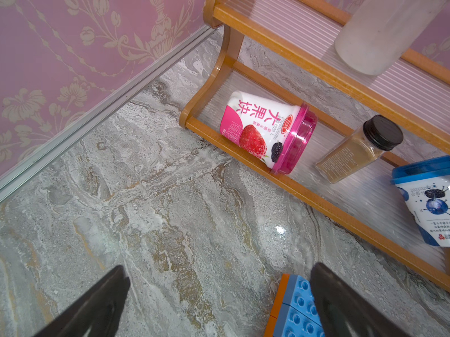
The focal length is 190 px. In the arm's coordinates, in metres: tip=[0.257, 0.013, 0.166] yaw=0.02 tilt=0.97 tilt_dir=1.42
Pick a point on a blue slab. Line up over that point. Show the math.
Blue slab: at (294, 324)
Spot straight below the gripper: (189, 271)
Gap right in the picture ≈ 0.106 m
Gap up in the picture ≈ -0.046 m
Picture right, in the arm's axes = (cos(yaw), sin(yaw)) = (cos(0.02), sin(0.02)) = (1.000, 0.020)
Picture up, in the arm's axes = (-sin(yaw), cos(yaw)) = (-0.020, 1.000)
Move = gap right * picture right + gap up * picture up = 0.106 * (1.000, 0.020) + (-0.046) * (-0.020, 1.000) = (0.107, -0.044) m
New position = tip + move = (0.257, 0.013) + (0.107, -0.044) = (0.364, -0.031) m
Length of the move = sqrt(0.107^2 + (-0.044)^2) = 0.116 m
Lined up before the move (within 0.02 m)? 0.116 >= 0.02, so no
